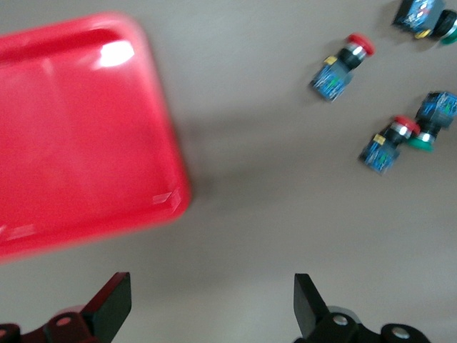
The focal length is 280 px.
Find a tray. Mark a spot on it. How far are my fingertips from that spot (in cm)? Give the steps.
Where the fingertips would meet: pixel (213, 279), depth ≈ 16.4 cm
Tray: pixel (78, 129), depth ≈ 36.1 cm
Ahead = object depth - fingertip depth = 36.1 - 16.4 = 19.7 cm
Right of the fingertips ≈ -18.9 cm
Down from the fingertips ≈ -12.1 cm
Straight-line distance = √(ahead² + right² + down²) = √(19.7² + (-18.9)² + (-12.1)²) = 29.9 cm
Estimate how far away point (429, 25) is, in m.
0.336
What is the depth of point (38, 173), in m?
0.377
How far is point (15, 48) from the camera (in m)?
0.311
